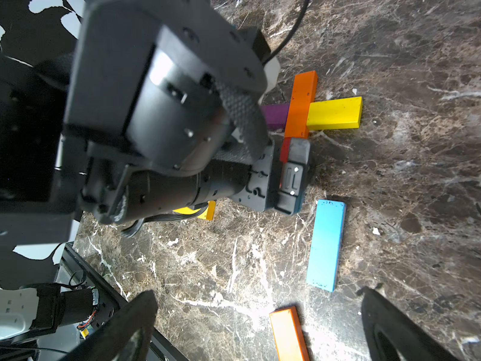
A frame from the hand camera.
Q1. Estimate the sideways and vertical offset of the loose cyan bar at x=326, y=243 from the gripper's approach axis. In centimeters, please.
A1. right 7.6 and down 6.1

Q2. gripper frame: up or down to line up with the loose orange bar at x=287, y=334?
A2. down

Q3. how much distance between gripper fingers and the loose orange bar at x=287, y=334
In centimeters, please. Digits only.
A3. 16.2

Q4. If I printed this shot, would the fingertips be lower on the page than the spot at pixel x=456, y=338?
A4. no

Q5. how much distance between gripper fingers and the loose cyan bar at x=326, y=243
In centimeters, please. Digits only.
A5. 14.3

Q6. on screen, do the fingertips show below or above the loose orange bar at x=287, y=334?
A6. above

